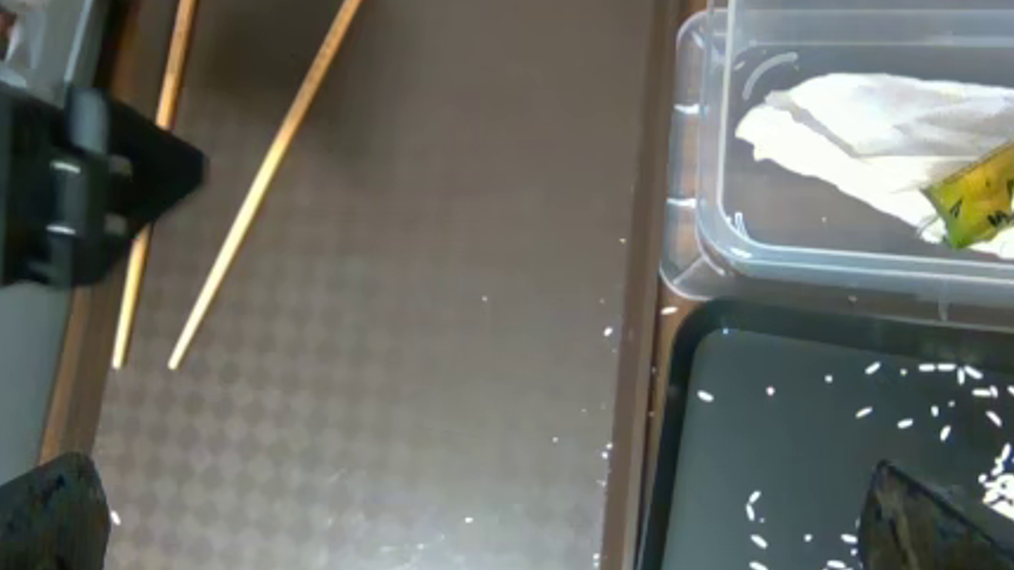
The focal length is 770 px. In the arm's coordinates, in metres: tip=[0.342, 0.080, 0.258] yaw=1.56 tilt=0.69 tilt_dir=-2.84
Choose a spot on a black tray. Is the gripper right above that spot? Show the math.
Black tray: at (377, 504)
Where the gripper would land: (622, 450)
Gap right in the image ≈ -0.116 m
Gap up in the image ≈ -0.026 m
Image right, in the arm's axes = (cos(yaw), sin(yaw)) = (cos(1.56), sin(1.56)) = (0.011, 1.000)
Image up, in the arm's axes = (-sin(yaw), cos(yaw)) = (-1.000, 0.011)
Move = gap right × image right + gap up × image up = -0.116 × (0.011, 1.000) + (-0.026) × (-1.000, 0.011) = (0.025, -0.116) m
New position = tip + move = (0.342, 0.080) + (0.025, -0.116) = (0.367, -0.036) m
Length of the move = √(0.025² + (-0.116)²) = 0.119 m
Lined up (within 0.02 m)? 0.119 ≥ 0.02, so no
